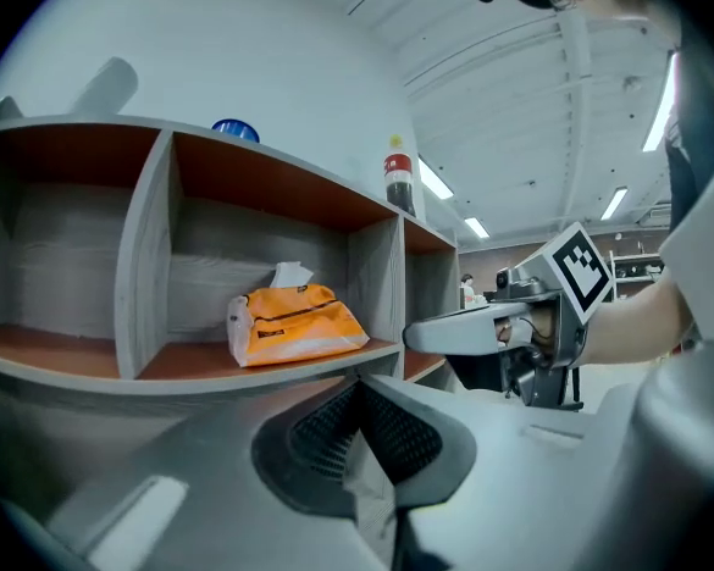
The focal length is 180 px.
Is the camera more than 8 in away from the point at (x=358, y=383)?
no

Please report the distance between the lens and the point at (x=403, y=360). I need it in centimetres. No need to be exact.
27 cm

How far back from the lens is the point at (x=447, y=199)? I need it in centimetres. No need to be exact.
288 cm

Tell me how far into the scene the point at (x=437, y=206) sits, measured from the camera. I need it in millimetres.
3145 mm

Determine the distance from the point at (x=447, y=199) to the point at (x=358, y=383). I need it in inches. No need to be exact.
140 in

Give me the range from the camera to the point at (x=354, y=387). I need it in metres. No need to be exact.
0.09 m

